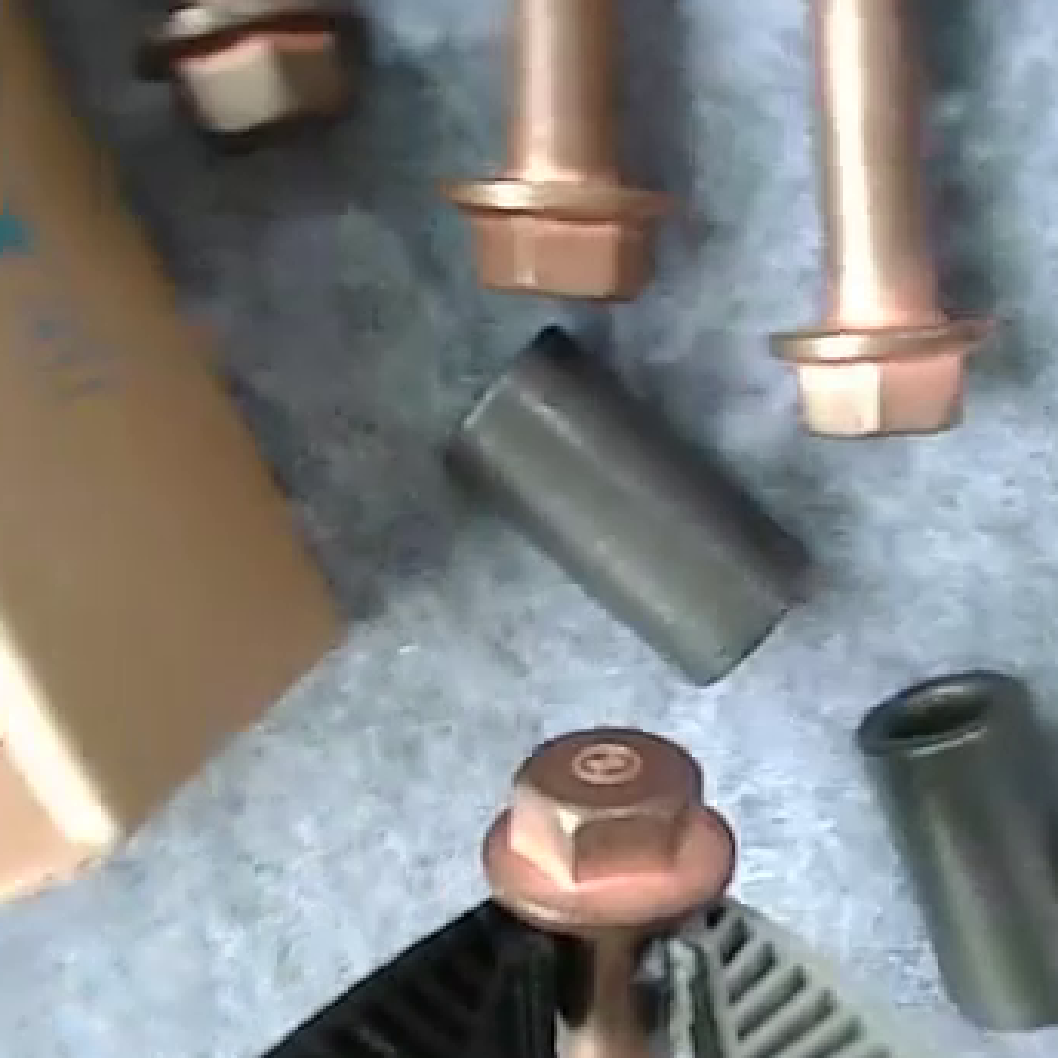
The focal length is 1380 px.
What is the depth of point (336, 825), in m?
0.167
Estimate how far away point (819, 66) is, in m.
0.117
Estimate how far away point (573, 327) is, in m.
0.138
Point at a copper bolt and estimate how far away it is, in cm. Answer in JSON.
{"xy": [878, 367], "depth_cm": 11.9}
